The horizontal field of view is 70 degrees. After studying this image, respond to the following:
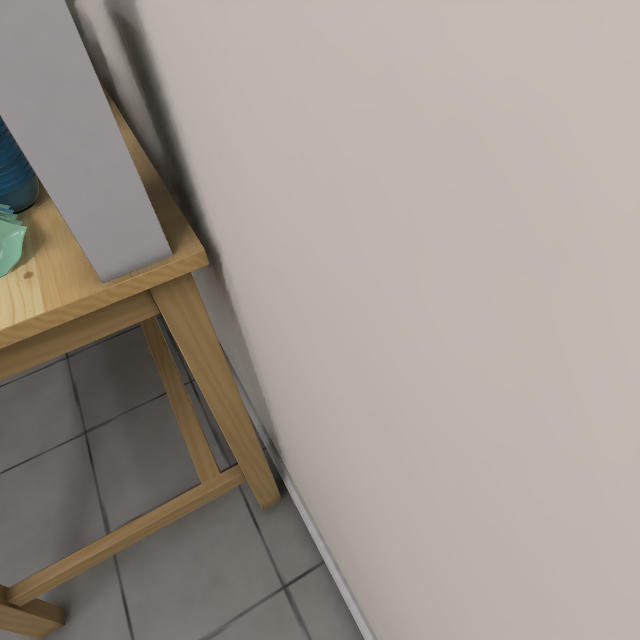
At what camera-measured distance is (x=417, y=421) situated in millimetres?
188

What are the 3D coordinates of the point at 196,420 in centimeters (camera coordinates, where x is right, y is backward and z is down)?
(-26.7, -98.2, 21.7)

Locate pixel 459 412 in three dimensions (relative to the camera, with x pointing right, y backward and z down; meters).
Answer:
(0.046, -0.151, 0.031)

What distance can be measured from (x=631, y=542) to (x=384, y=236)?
0.333 ft

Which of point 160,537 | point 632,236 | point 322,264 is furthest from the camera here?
point 160,537

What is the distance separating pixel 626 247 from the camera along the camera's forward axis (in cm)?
7.4

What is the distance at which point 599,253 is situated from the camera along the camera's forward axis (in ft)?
0.258

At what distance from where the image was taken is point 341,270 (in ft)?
0.632

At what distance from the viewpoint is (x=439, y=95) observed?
0.097 m

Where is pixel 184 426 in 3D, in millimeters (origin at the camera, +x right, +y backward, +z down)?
(-291, -974, 228)

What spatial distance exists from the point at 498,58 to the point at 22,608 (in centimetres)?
107.6

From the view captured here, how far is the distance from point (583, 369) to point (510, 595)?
13.1 centimetres

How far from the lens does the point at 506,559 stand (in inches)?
6.57

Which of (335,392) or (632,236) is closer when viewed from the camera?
(632,236)

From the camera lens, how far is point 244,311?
52.5 centimetres

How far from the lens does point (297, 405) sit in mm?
466

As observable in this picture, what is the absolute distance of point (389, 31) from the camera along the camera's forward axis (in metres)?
0.103

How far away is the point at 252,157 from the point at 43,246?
1.275 feet

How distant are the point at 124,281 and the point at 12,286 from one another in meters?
0.120

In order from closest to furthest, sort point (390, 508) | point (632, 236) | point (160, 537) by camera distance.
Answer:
point (632, 236)
point (390, 508)
point (160, 537)

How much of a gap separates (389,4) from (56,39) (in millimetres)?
329

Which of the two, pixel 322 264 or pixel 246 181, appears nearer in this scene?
pixel 322 264

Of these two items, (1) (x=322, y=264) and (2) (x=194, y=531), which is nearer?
(1) (x=322, y=264)
